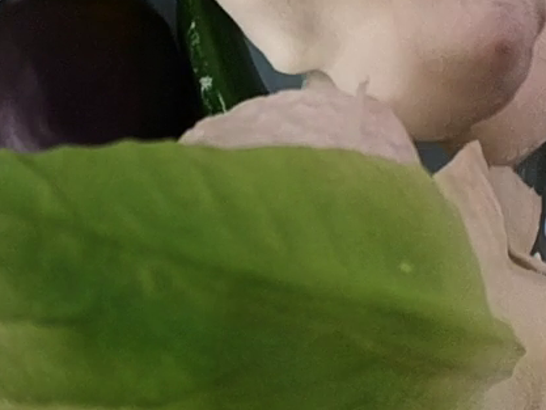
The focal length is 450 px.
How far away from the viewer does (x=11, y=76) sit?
0.105 metres

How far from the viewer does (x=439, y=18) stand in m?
0.068

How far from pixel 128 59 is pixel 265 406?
99 mm

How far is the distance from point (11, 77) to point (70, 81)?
19mm

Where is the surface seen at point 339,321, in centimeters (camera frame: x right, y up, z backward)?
(0.8, -1.3, -5.0)

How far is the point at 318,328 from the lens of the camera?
4.9 cm

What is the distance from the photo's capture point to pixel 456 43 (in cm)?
7.0

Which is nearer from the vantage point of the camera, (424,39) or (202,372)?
(202,372)

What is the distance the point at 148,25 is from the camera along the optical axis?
11.8cm

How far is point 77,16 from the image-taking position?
0.106 m

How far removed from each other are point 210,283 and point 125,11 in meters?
0.098

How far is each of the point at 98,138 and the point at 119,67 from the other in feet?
0.066

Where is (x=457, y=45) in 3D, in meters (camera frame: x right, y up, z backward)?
(0.032, 0.027, -0.070)

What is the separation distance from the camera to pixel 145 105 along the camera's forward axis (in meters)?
0.118

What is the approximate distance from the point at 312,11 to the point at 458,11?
1.14 inches

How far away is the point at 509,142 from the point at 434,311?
5.7cm

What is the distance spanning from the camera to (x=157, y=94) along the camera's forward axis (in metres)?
0.120

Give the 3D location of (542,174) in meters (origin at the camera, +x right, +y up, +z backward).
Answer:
(0.084, 0.009, -0.122)

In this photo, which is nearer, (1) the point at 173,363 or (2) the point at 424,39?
(1) the point at 173,363

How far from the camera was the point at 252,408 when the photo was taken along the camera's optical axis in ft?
0.147
